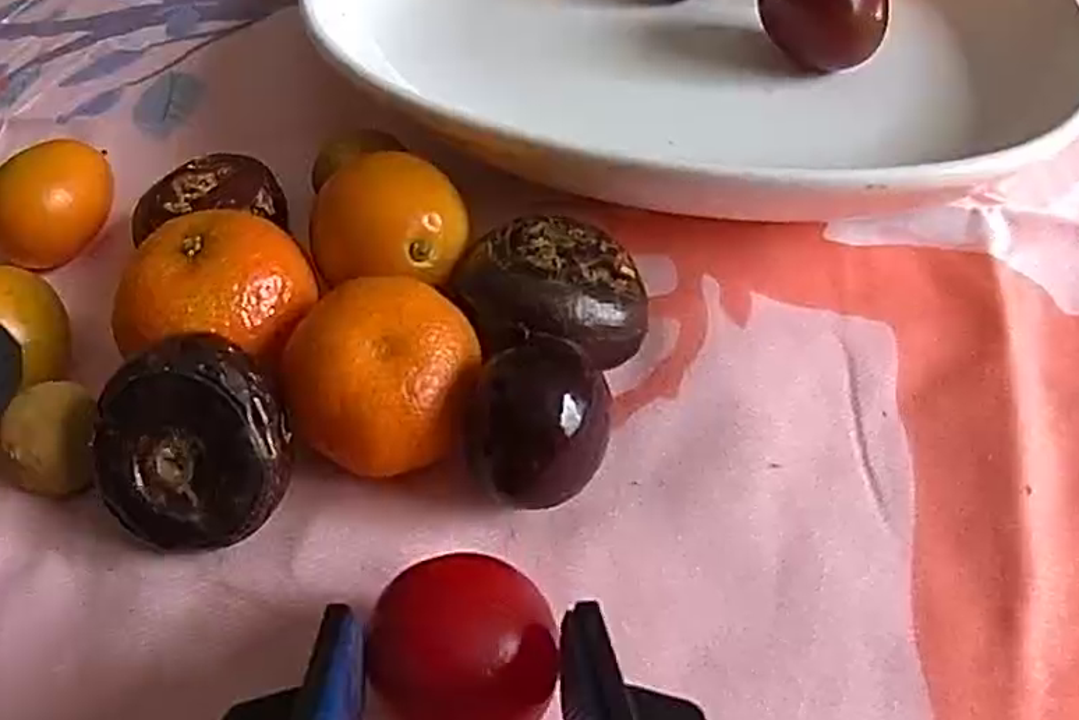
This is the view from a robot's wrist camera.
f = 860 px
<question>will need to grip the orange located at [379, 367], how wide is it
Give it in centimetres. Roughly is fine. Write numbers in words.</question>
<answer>Three centimetres.</answer>
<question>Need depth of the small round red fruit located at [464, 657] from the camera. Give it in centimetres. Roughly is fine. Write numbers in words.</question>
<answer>Eleven centimetres.</answer>
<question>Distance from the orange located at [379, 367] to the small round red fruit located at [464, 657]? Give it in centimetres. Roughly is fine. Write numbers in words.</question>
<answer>Six centimetres.</answer>
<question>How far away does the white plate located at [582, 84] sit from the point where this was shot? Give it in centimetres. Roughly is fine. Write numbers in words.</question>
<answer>Twenty-three centimetres.</answer>
